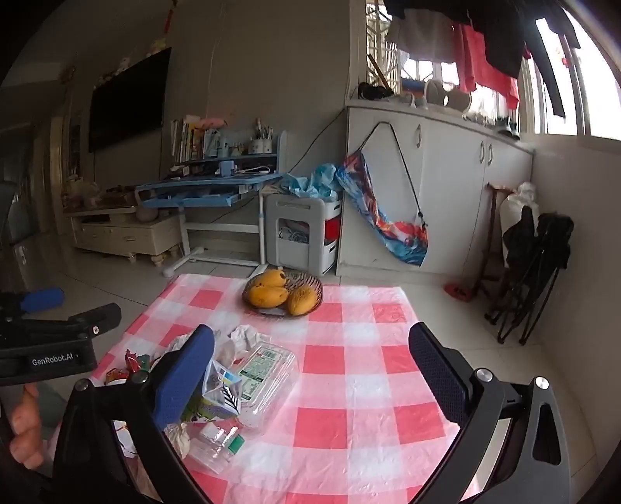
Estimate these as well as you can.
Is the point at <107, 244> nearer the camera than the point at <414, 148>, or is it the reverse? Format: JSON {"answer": "point at <414, 148>"}
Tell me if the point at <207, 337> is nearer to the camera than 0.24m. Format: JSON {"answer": true}
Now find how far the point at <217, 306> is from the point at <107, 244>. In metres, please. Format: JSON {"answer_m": 1.799}
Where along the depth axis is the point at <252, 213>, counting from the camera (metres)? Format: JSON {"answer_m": 1.474}
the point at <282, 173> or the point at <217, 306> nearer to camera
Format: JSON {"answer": "point at <217, 306>"}
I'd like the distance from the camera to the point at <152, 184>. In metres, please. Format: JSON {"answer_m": 1.063}
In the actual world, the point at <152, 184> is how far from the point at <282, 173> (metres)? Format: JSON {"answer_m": 0.757}
